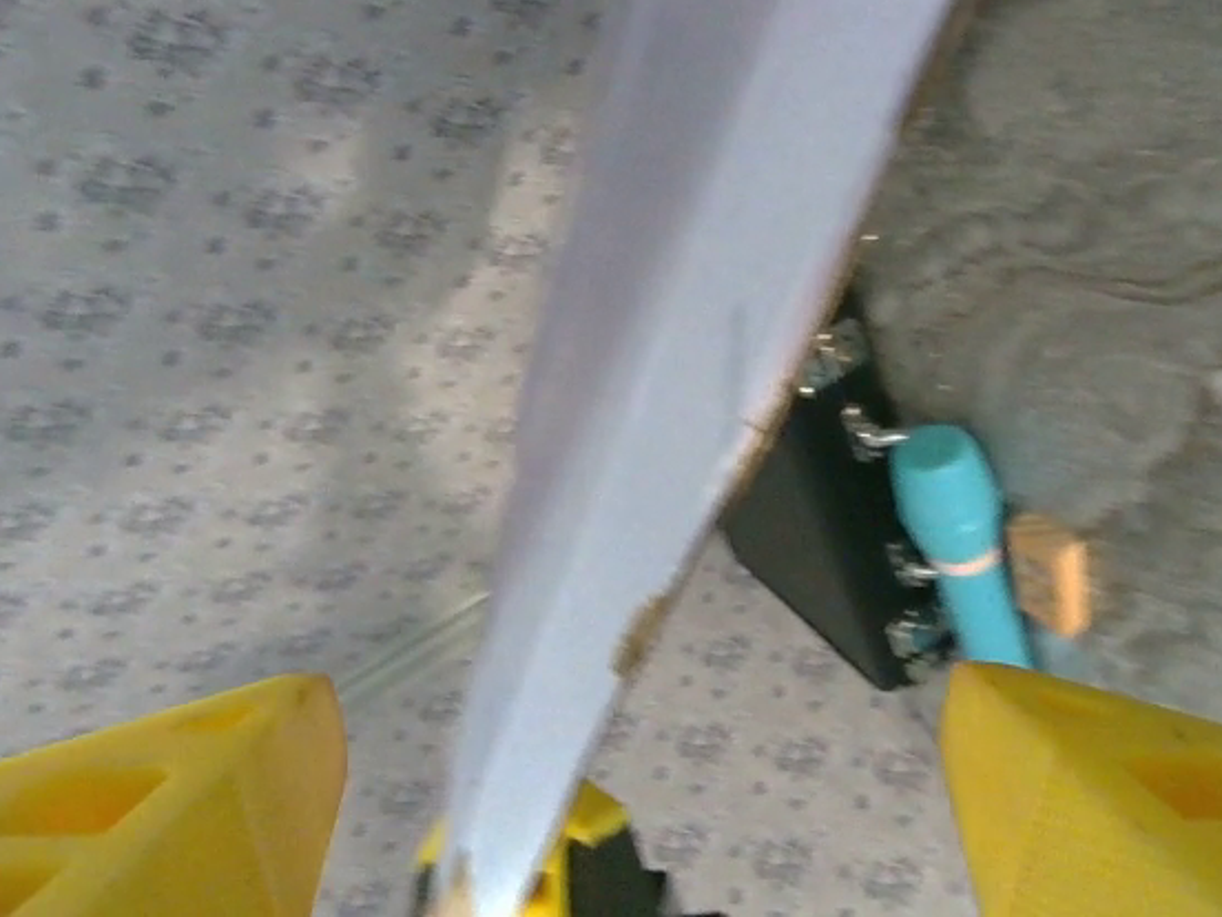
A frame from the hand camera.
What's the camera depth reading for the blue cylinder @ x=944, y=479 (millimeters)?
Maybe 394 mm.
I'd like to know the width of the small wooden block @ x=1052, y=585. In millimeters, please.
Maybe 34 mm.
